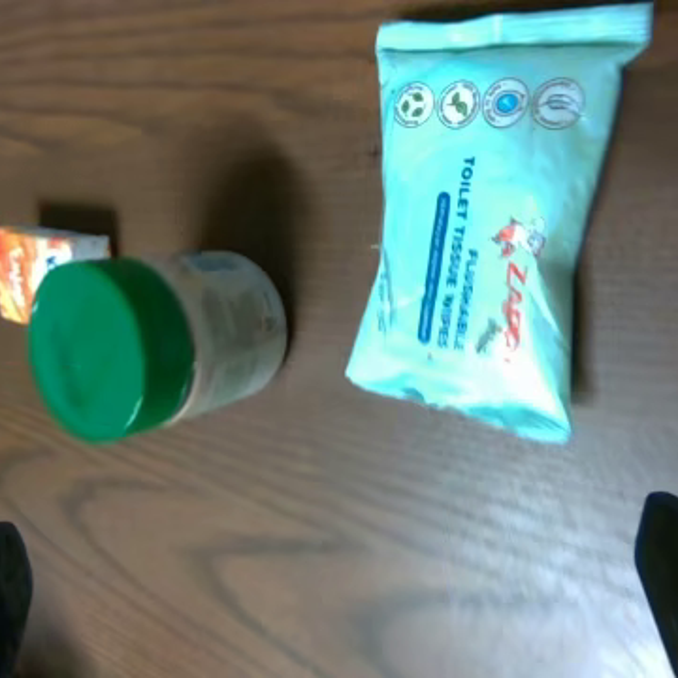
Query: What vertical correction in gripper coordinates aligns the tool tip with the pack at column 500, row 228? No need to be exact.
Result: Move 25 mm up.
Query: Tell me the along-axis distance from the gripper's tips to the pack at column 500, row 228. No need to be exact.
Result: Around 107 mm forward.
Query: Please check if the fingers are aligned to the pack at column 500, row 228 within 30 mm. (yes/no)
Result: No
